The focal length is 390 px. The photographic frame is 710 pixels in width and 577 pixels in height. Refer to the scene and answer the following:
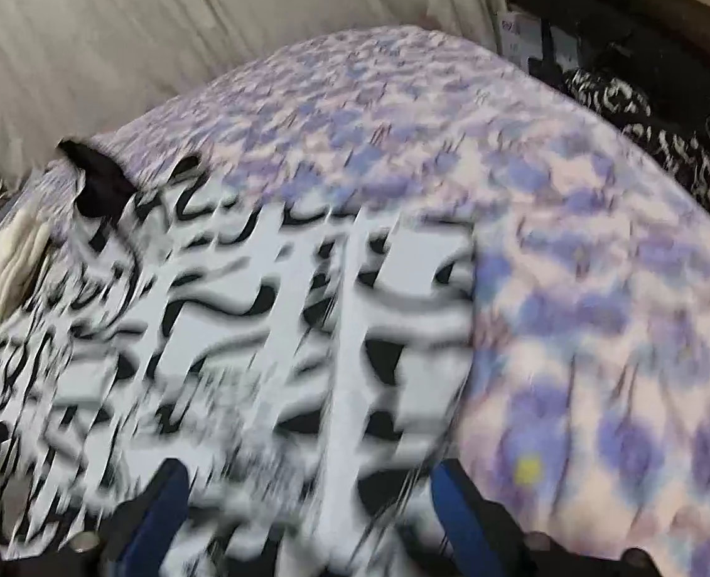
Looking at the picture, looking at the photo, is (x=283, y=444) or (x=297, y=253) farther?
(x=297, y=253)

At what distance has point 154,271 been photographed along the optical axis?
377mm

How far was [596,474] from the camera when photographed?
15.0 cm

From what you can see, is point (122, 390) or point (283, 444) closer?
point (283, 444)

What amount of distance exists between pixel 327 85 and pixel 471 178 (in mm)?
418

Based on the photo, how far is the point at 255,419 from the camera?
22.1 cm

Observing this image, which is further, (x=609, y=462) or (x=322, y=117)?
(x=322, y=117)

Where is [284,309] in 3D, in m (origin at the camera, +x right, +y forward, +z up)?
(-0.053, 0.287, -0.015)

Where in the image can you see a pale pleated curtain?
(58, 54)

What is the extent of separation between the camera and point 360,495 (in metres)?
0.161

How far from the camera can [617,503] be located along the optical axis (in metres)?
0.137

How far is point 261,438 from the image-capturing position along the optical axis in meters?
0.208

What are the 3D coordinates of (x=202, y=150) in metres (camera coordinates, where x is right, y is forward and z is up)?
(-0.246, 0.587, 0.242)

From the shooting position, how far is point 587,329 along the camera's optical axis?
0.217m

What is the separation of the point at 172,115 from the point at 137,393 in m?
0.842

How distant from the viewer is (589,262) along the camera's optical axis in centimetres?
25.7

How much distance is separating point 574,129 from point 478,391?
0.359m

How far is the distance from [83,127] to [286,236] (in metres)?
1.373
